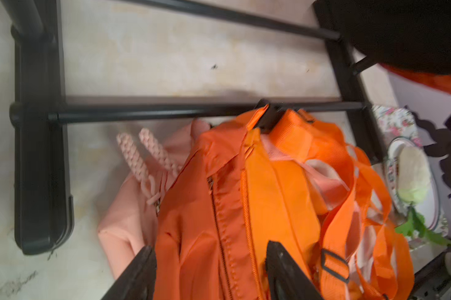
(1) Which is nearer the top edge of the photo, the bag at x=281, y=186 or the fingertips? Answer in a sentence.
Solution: The bag at x=281, y=186 is nearer the top of the photo than the fingertips.
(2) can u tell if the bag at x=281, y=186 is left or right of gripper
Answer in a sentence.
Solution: Relative to the end effector, the bag at x=281, y=186 falls on the right.
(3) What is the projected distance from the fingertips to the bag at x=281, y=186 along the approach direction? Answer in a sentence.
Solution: The bag at x=281, y=186 lies ahead of the gripper tips, along the gripper axis, by 6.8 inches.
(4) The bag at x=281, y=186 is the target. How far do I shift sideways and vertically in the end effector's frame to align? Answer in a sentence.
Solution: Aligning the claw with the bag at x=281, y=186 in the gripper's own frame takes 4.1 inches to the right and 3.9 inches down.
